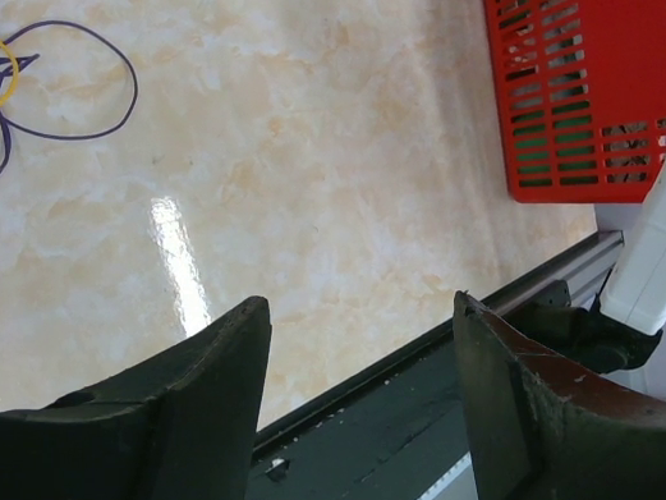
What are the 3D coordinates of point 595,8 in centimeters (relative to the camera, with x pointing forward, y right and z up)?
(44.7, 24.4, 22.5)

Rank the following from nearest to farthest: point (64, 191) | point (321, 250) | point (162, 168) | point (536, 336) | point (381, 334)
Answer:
point (64, 191)
point (162, 168)
point (321, 250)
point (381, 334)
point (536, 336)

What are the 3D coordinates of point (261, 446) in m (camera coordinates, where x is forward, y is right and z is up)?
(0.359, -0.051, -0.140)

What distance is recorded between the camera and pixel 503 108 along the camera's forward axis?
55.4 centimetres

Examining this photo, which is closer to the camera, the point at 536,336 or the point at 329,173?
the point at 329,173

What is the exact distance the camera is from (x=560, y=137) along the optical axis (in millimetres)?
501

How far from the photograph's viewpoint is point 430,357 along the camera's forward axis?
47.0 cm

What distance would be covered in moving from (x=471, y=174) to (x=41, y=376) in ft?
1.387

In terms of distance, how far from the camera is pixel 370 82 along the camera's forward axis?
438mm

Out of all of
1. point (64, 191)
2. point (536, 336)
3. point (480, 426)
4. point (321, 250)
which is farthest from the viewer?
point (536, 336)

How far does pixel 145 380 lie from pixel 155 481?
20 mm

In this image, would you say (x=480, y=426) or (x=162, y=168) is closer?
(x=480, y=426)

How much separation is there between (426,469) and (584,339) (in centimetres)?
19.9

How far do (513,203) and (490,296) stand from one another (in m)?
0.118

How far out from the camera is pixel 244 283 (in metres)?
0.356

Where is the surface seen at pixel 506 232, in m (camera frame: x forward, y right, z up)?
(0.567, 0.201, 0.021)

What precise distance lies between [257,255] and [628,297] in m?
0.316

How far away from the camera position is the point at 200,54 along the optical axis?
1.115 ft

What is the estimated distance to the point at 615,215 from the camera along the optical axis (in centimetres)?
76.1

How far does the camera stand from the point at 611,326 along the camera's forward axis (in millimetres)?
447

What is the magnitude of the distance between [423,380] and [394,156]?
0.685 ft

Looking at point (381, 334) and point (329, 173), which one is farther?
point (381, 334)

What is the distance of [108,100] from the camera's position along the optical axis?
0.303 metres
